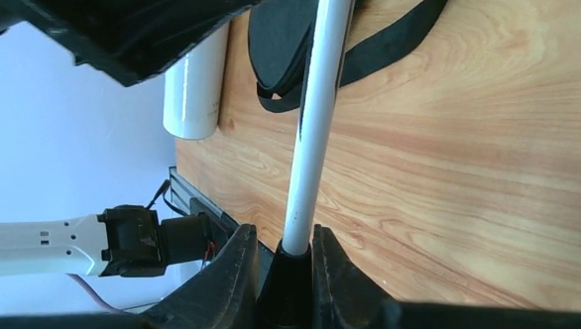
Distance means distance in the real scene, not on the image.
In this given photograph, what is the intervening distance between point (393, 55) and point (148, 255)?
40.6 cm

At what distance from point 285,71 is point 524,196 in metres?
0.17

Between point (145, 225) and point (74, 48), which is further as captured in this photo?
point (145, 225)

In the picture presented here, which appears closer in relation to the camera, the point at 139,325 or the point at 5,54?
the point at 139,325

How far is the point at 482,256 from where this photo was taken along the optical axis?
0.19 meters

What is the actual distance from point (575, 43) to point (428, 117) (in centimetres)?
7.3

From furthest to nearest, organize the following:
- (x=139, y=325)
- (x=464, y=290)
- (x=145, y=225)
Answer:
(x=145, y=225), (x=464, y=290), (x=139, y=325)

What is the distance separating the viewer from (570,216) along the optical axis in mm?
151

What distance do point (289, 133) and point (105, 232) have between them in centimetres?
28.3

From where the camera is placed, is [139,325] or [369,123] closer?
[139,325]

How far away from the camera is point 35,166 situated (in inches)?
29.75

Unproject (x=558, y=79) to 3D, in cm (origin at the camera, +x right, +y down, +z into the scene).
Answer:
(9.4, -3.0, 15.1)

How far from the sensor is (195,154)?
0.66m

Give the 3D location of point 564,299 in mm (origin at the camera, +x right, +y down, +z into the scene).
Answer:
(101, 50, 155)

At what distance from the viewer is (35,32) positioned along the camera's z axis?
71.9 centimetres

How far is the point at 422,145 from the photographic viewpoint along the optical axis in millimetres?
215

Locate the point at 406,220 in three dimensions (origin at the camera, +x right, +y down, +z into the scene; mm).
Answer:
(63, 31, 231)

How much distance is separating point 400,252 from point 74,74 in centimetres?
71.6

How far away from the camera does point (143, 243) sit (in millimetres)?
517

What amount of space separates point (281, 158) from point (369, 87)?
0.14m

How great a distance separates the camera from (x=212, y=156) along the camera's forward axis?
1.881ft

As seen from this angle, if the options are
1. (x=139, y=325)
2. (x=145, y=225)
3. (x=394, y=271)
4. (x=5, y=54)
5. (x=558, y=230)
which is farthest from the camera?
(x=5, y=54)

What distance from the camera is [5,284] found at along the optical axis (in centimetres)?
75.7
